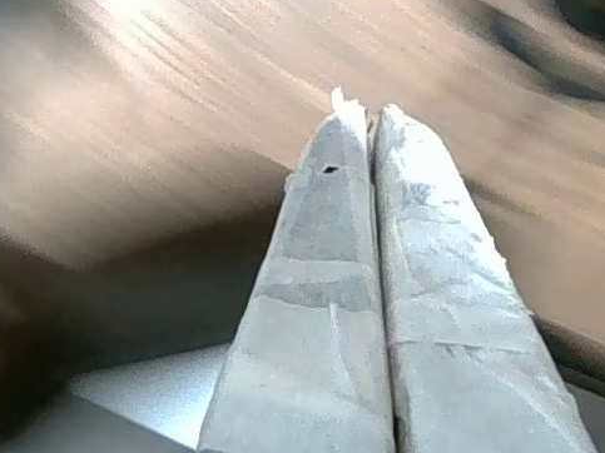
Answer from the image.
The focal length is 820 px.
1. Can you see whether the spot at pixel column 509, row 88 or the spot at pixel column 213, row 54 is farther from the camera?
the spot at pixel column 509, row 88
2. Of the spot at pixel column 74, row 5 and the spot at pixel column 396, row 154, which is a longer way from the camera?
the spot at pixel column 74, row 5
3. Quick check: how far is the spot at pixel column 509, row 88 from the spot at pixel column 396, row 154 (mm)?
590 mm
